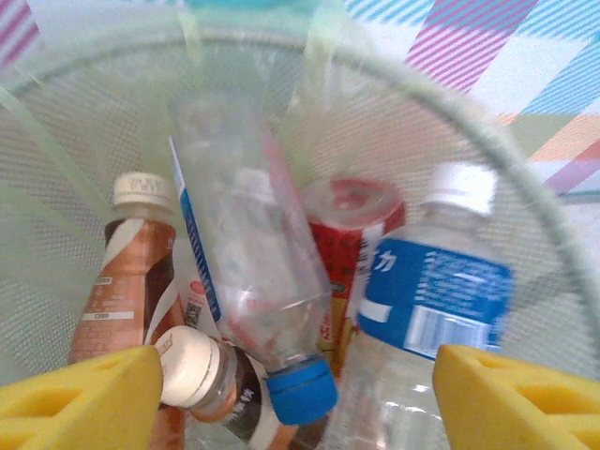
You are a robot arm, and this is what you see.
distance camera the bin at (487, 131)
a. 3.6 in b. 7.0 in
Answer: b
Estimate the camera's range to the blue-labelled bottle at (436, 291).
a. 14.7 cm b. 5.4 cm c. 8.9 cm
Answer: a
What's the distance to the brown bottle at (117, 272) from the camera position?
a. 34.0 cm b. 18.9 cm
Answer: b
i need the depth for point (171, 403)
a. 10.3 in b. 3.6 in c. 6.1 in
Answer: c
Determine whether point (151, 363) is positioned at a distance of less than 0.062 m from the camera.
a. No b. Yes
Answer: a
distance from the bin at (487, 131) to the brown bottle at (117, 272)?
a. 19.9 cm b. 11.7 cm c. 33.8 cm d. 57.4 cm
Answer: a
